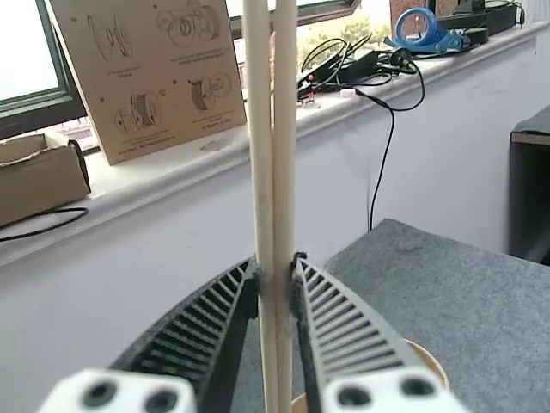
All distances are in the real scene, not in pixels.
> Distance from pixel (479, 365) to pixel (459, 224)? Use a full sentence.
The estimated distance from pixel (479, 365) to pixel (459, 224) is 49.2cm.
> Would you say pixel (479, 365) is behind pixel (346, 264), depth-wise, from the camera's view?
Nope
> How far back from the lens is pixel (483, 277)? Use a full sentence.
The camera is separated from pixel (483, 277) by 56.0cm.
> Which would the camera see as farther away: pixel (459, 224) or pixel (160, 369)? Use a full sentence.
Seen from the camera, of pixel (459, 224) and pixel (160, 369) the further one is pixel (459, 224).
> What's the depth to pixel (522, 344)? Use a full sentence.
Pixel (522, 344) sits 45.2cm from the camera.
